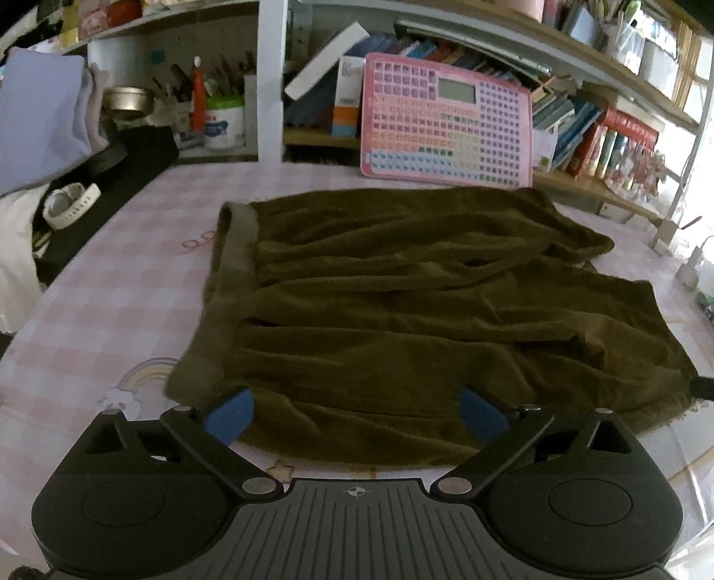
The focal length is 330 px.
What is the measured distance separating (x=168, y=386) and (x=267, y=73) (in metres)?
0.461

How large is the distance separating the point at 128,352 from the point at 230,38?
743 millimetres

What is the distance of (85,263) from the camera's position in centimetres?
28.1

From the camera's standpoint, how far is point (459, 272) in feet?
0.906

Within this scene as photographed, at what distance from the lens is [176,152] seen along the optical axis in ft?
1.669

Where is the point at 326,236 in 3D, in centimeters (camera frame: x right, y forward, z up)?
(-3.0, 32.1, 6.9)

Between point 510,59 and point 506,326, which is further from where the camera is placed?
point 510,59

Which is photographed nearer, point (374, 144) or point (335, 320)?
point (335, 320)

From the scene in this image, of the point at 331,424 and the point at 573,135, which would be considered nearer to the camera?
the point at 331,424

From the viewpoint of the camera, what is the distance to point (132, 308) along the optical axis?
0.798 feet

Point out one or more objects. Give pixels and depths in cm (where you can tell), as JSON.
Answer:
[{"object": "pink keyboard-style learning tablet", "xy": [446, 121], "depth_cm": 46.4}, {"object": "white wristwatch", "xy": [69, 205]}, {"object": "ribbed waistband", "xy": [402, 312], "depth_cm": 24.5}]

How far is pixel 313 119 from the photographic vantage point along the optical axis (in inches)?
20.93

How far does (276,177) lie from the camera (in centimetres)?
45.4

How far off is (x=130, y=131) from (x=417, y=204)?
0.520 m

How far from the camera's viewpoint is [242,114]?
0.505m

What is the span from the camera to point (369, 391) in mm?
191

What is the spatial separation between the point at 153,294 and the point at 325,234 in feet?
0.568

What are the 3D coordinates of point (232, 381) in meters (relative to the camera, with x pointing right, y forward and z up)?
(-0.075, 0.187, -0.044)
